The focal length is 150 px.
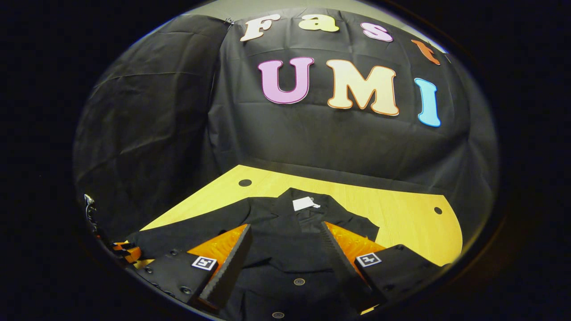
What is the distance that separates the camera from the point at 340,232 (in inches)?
4.69

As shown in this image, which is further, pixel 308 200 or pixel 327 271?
pixel 308 200

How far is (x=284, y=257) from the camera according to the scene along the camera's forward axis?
0.850ft

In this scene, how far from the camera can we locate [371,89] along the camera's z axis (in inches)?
18.21

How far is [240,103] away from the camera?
722 mm

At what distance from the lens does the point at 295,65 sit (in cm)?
52.9

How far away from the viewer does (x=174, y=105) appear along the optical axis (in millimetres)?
498

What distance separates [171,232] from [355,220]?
0.511m

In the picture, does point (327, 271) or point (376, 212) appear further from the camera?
point (376, 212)

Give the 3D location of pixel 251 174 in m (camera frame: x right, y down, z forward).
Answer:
(-0.138, -0.004, 0.649)

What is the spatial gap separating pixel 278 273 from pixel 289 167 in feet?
2.110

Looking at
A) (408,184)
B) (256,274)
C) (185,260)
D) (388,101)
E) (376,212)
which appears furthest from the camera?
(408,184)

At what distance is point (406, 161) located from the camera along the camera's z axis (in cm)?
54.3

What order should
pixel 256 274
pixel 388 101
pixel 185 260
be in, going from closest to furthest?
1. pixel 185 260
2. pixel 256 274
3. pixel 388 101

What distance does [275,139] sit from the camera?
29.87 inches

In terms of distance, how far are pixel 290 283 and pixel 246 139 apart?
0.804 m

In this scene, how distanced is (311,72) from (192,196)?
0.787m

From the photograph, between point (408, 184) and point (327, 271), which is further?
point (408, 184)

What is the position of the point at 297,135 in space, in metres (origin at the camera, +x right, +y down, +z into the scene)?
(0.075, -0.223, 0.706)

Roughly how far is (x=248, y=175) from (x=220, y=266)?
57.3cm

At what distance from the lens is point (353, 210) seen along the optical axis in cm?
40.5

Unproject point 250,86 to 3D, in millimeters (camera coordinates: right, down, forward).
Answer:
(-176, -546, 657)

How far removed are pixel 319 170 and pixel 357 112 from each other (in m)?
0.386
